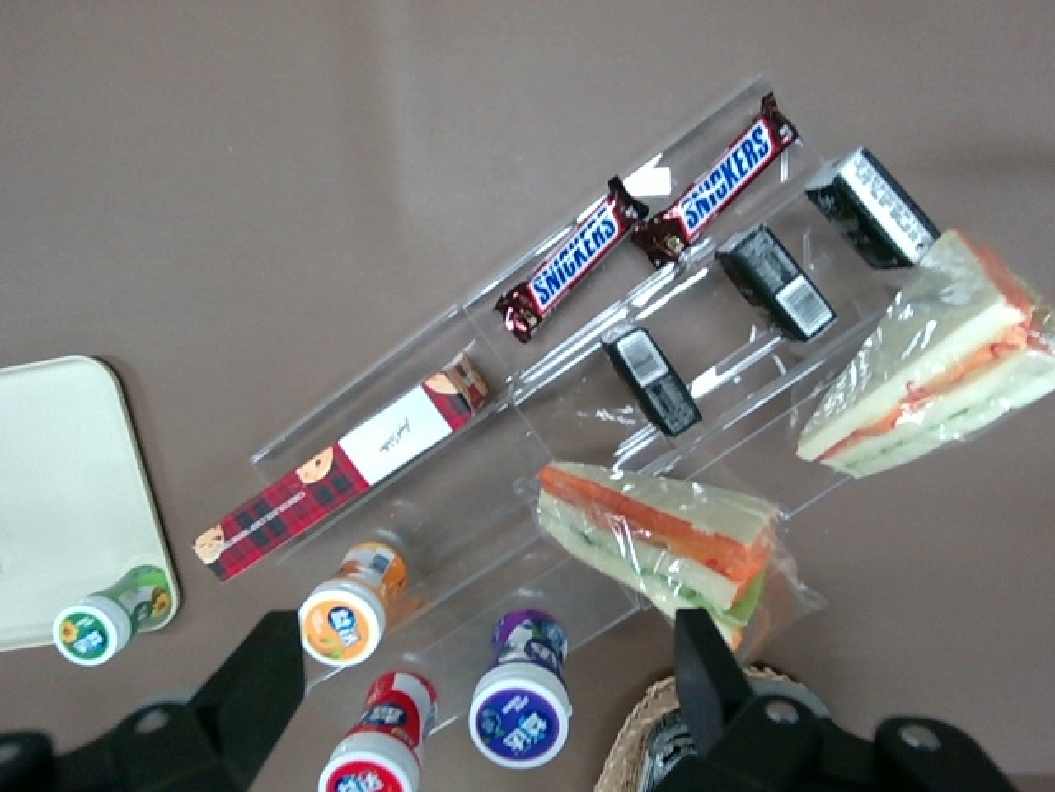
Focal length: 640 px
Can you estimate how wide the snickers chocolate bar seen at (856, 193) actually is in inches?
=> 1.6
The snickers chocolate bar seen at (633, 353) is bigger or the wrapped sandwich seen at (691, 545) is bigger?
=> wrapped sandwich
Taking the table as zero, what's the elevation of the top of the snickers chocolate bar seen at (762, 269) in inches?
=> 5.6
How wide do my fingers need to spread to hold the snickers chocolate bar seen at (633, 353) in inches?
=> 1.1
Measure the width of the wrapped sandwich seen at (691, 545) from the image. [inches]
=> 2.7
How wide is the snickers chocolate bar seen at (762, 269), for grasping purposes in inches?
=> 1.3
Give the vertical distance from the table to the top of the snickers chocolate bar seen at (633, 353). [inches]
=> 5.6
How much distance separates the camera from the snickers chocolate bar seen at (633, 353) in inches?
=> 15.5
